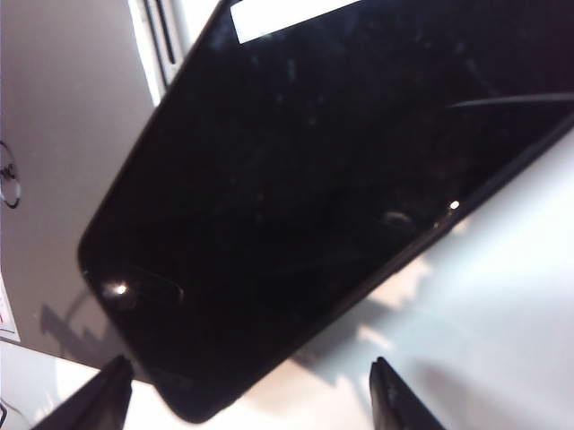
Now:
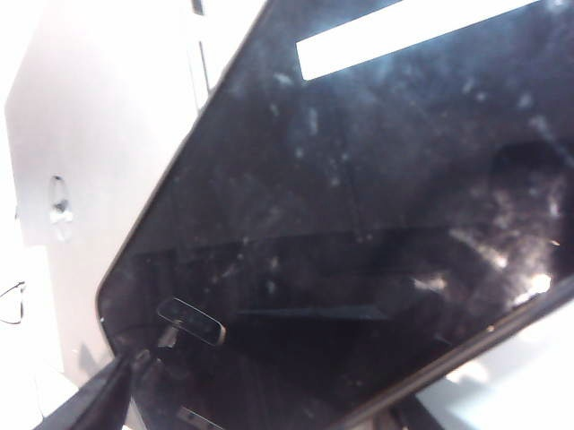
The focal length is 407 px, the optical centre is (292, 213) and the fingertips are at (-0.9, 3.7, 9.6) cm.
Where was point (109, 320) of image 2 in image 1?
[95, 271]
